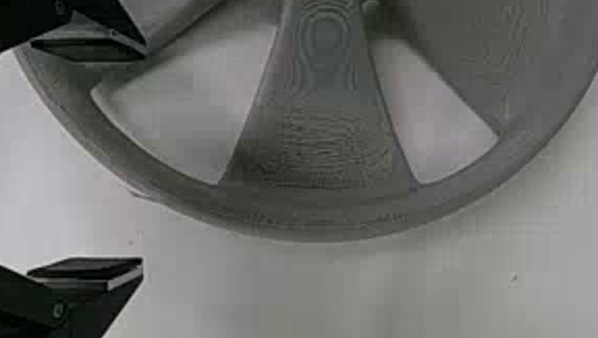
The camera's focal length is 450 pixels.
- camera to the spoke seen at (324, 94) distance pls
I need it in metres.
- 0.213 m
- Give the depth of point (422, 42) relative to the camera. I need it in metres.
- 0.225 m
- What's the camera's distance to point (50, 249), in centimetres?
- 23.0 cm
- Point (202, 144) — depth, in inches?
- 9.1 in
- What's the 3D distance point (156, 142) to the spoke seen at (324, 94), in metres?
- 0.089 m
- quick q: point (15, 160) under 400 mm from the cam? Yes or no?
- Yes
